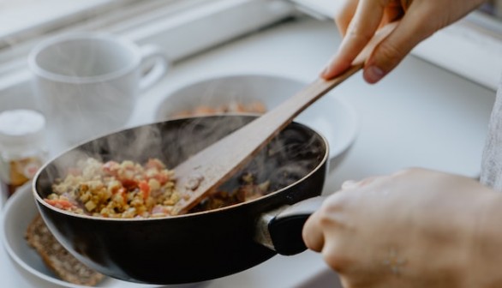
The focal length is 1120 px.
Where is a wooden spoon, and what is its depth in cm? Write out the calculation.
Location: (253, 137)
Opposite edges: (173, 209), (396, 24)
Span in the image = √((396 - 173)² + (209 - 24)²) = 290 px
True span ≈ 22.0 cm
Distance = focal length × true span / span in the image = 1120 × 22.0 / 290 = 85.0 cm
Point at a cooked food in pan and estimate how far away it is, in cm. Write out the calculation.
Location: (135, 190)
Opposite edges: (53, 189), (265, 192)
Span in the image = √((265 - 53)² + (192 - 189)²) = 212 px
True span ≈ 16.0 cm
Distance = focal length × true span / span in the image = 1120 × 16.0 / 212 = 84.5 cm
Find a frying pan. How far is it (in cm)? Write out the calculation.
Location: (202, 228)
Opposite edges: (48, 225), (323, 184)
Span in the image = √((323 - 48)² + (225 - 184)²) = 278 px
True span ≈ 19.1 cm
Distance = focal length × true span / span in the image = 1120 × 19.1 / 278 = 76.9 cm
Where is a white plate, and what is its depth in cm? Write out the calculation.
Location: (270, 95)
Opposite edges: (170, 92), (357, 121)
Span in the image = √((357 - 170)² + (121 - 92)²) = 189 px
True span ≈ 17.5 cm
Distance = focal length × true span / span in the image = 1120 × 17.5 / 189 = 103.7 cm
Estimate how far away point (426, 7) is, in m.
0.867
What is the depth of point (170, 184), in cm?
85.6
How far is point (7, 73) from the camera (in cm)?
107.5
